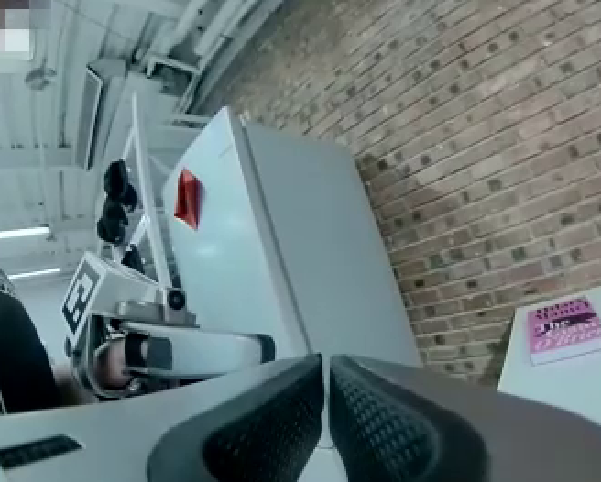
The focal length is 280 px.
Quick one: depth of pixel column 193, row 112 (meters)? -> Around 2.116 m
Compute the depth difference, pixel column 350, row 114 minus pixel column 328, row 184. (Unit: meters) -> Around 0.233 m
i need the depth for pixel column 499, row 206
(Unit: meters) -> Around 0.771 m
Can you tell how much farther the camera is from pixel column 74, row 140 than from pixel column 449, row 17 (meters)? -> Around 1.287 m
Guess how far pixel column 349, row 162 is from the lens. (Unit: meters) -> Around 1.026 m
